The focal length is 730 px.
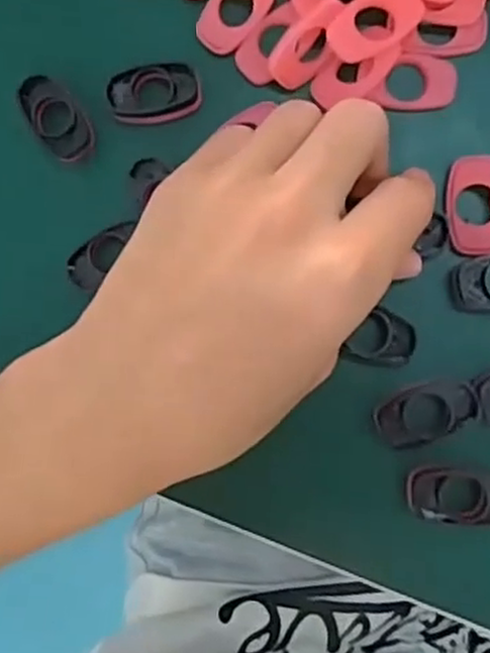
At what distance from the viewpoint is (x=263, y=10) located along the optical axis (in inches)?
9.40

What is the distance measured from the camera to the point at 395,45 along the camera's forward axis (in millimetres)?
235

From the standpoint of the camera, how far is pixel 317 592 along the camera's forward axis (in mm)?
368

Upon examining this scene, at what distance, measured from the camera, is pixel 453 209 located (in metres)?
0.245

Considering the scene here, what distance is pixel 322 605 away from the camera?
36.9 centimetres

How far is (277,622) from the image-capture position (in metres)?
0.369

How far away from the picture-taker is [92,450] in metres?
0.196

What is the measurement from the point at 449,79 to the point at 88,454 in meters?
0.168

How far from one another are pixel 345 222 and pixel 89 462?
9.3cm

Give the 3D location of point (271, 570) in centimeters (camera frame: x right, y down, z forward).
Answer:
(1.1, 12.1, 39.1)

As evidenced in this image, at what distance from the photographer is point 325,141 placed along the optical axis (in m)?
0.198

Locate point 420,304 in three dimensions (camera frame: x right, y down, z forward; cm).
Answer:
(5.9, -0.9, 25.7)

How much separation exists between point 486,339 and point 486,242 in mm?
34

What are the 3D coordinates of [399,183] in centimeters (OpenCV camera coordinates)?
(4.3, -4.2, 20.8)

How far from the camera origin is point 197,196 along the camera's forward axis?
19.9cm
